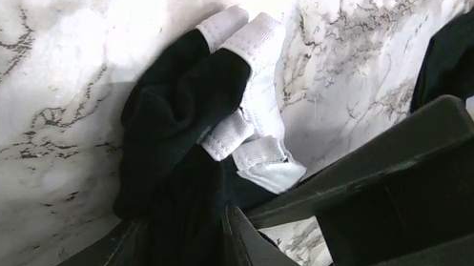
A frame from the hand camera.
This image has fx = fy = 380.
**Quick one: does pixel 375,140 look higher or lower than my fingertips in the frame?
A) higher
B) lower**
A) higher

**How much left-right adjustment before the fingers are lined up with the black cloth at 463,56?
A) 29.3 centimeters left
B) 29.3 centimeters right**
B) 29.3 centimeters right

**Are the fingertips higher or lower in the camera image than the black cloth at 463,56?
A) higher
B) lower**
B) lower

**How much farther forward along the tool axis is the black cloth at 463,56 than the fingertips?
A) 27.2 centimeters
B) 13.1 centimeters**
A) 27.2 centimeters

